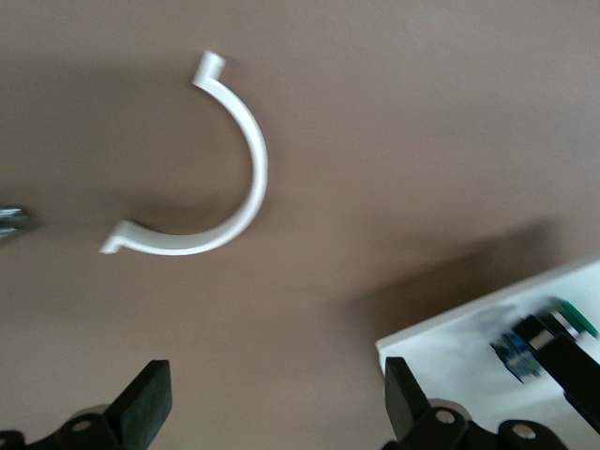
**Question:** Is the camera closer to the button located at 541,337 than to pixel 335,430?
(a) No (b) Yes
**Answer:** b

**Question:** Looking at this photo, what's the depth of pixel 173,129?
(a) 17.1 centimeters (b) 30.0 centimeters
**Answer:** b

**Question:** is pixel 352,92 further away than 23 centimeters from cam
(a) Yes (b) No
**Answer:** a

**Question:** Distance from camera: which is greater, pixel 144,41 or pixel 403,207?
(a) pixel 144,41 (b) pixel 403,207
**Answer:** b

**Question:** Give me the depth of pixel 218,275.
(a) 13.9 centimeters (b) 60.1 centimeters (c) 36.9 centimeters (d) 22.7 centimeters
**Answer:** c

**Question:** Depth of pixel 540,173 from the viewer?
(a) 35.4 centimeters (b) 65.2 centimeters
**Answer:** a

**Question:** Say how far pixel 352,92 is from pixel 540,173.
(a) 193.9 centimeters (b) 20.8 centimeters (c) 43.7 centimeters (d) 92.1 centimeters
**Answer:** b

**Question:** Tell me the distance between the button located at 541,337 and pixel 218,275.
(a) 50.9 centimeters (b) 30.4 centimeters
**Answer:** b

